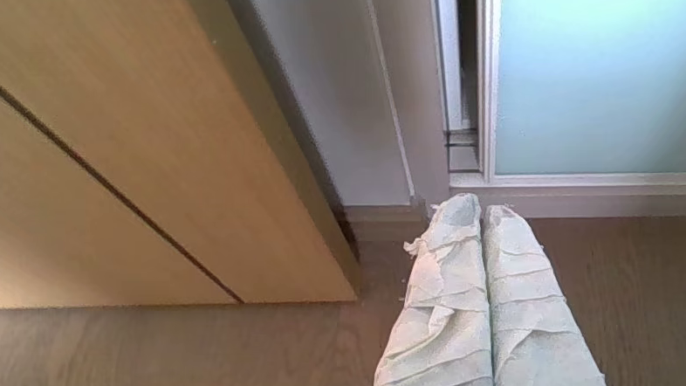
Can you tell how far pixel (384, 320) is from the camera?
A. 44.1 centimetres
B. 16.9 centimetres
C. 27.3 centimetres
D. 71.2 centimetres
D. 71.2 centimetres
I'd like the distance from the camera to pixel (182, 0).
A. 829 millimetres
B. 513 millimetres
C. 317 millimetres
C. 317 millimetres
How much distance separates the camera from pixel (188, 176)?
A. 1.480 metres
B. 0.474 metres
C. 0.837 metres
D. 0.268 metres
B. 0.474 metres
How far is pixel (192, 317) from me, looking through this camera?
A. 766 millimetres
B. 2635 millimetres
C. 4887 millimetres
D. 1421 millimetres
A. 766 millimetres
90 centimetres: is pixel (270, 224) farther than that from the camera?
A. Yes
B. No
B. No
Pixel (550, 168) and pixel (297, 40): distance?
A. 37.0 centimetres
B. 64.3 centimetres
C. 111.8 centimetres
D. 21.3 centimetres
A. 37.0 centimetres
